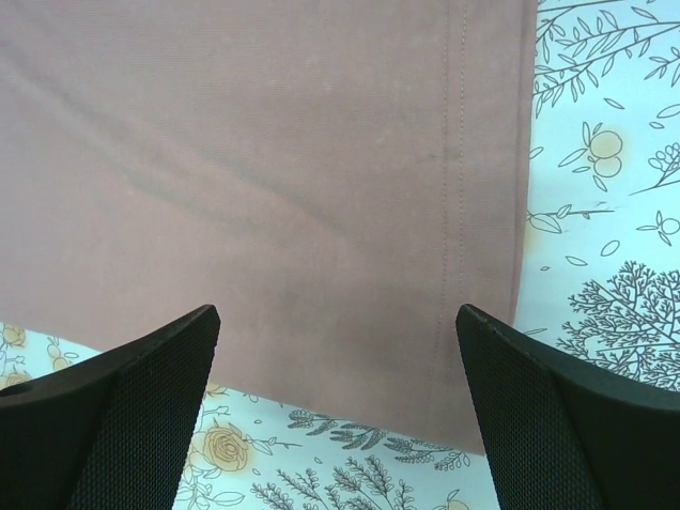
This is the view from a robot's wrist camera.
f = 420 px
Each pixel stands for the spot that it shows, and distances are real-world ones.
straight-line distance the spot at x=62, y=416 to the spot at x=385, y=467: 16.4 centimeters
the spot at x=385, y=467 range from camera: 19.6 centimeters
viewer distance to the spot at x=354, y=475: 20.2 centimeters
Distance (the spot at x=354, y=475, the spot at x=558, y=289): 12.8 centimeters
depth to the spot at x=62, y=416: 6.7 centimeters
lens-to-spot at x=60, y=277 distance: 23.5 centimeters
